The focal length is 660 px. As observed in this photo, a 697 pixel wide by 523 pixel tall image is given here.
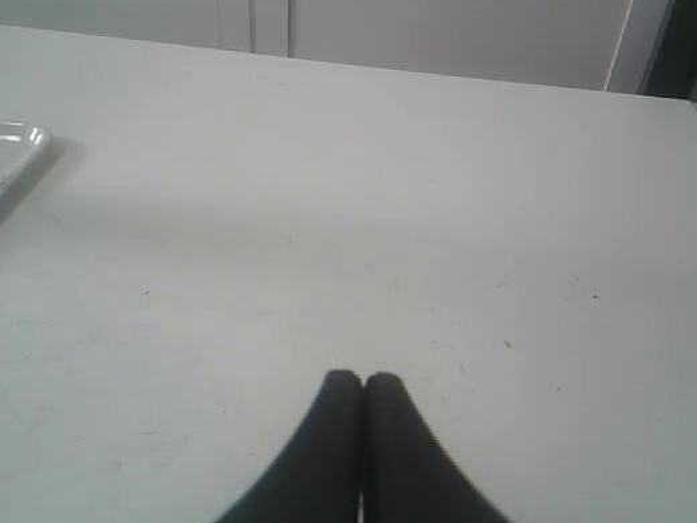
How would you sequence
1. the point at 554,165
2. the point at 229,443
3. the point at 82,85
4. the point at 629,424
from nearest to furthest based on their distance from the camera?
the point at 229,443, the point at 629,424, the point at 554,165, the point at 82,85

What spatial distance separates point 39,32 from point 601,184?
606 millimetres

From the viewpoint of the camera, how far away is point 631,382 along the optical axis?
35.9 centimetres

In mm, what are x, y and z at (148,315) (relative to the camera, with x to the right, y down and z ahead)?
(-113, 31, 378)

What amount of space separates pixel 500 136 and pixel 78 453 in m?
0.441

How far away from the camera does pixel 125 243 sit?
0.431m

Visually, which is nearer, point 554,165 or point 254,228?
point 254,228

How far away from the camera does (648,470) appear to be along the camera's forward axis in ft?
1.030

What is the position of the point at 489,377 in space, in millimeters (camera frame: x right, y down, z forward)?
(76, 62, 355)

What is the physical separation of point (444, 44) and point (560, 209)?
718 millimetres

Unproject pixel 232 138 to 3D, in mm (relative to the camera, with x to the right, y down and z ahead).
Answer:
(-98, -104, 560)

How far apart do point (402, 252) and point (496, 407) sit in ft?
0.447

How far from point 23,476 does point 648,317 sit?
34.7 cm

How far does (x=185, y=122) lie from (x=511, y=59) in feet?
2.421

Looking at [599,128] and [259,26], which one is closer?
[599,128]

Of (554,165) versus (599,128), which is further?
(599,128)

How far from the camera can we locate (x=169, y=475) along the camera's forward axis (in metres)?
0.297

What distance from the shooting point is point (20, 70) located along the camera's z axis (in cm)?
64.5

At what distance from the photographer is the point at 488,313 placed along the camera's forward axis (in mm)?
397

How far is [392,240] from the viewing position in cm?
45.3

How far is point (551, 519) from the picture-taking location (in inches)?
11.43

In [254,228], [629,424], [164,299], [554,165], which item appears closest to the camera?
[629,424]

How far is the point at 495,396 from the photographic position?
345 millimetres
